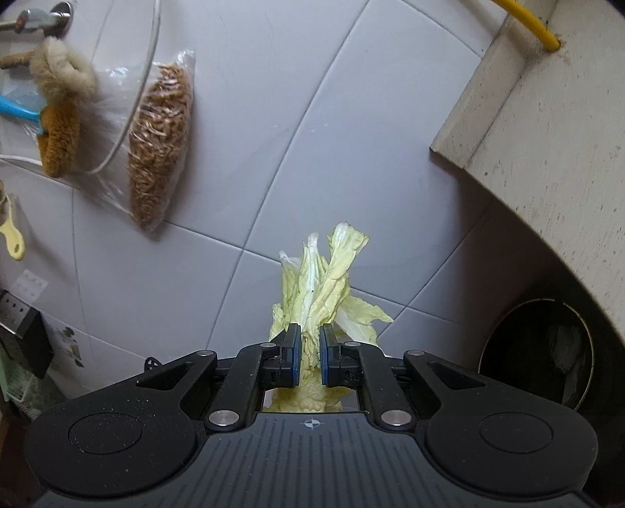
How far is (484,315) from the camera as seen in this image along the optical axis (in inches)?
17.03

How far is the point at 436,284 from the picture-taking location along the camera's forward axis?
1.263 ft

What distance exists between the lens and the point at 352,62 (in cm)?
21.9

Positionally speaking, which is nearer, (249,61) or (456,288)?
(249,61)

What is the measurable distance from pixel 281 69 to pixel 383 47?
97 millimetres

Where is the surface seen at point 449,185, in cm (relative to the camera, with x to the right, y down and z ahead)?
(15.7, -9.1, 29.6)

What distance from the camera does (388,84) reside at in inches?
9.12

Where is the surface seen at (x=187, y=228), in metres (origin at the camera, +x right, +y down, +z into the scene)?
(-0.144, -0.045, 0.318)

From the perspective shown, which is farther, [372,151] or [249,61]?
[372,151]

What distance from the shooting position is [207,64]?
211mm

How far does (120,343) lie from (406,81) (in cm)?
59.5

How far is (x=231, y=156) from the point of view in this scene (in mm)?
271

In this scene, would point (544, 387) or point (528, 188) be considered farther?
point (544, 387)

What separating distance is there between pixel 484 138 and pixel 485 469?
30.3 centimetres

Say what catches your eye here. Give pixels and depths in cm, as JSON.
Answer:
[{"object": "dark round bin", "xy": [540, 351], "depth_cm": 38.7}]

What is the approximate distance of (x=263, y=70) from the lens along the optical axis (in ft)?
0.72

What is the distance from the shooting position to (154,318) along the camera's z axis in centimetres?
40.8

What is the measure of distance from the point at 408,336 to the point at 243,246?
0.978ft
